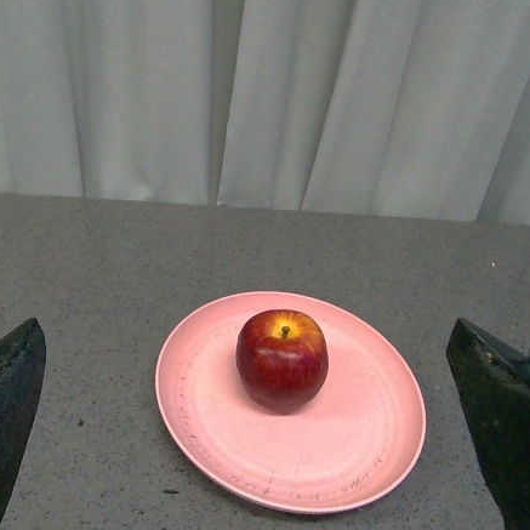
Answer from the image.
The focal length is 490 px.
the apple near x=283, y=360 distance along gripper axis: 202 mm
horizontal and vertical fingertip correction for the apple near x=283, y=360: 57 mm right and 198 mm down
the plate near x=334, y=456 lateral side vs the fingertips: right
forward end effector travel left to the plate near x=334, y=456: 169 mm
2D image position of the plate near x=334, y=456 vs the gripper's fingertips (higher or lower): lower
